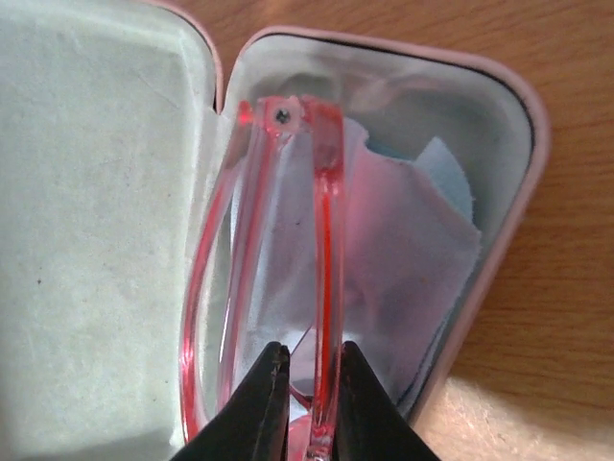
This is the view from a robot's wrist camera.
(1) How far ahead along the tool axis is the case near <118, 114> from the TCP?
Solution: 3.7 cm more.
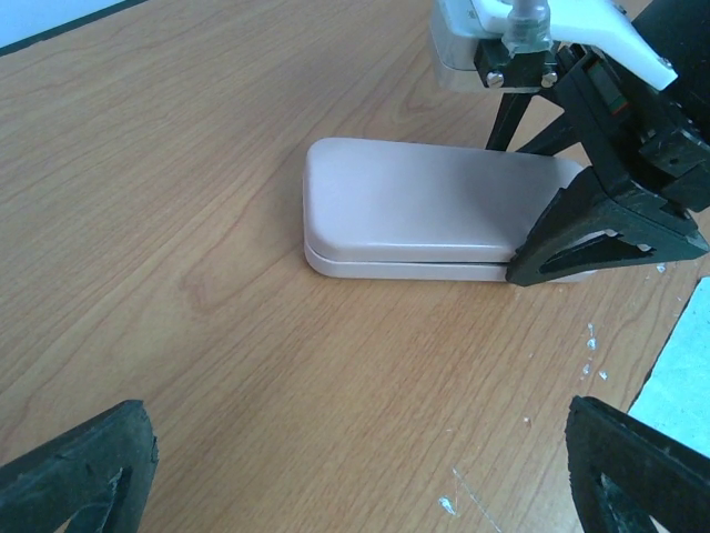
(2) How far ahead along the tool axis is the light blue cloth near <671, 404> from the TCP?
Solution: 9.8 cm more.
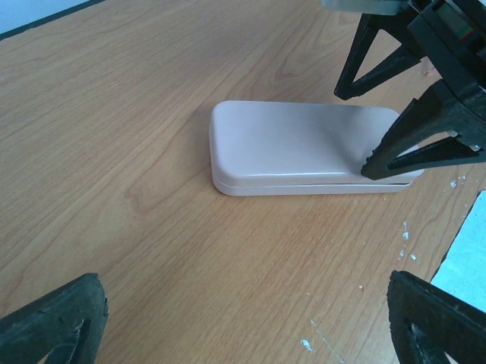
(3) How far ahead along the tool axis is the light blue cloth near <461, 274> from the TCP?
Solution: 9.9 cm more.
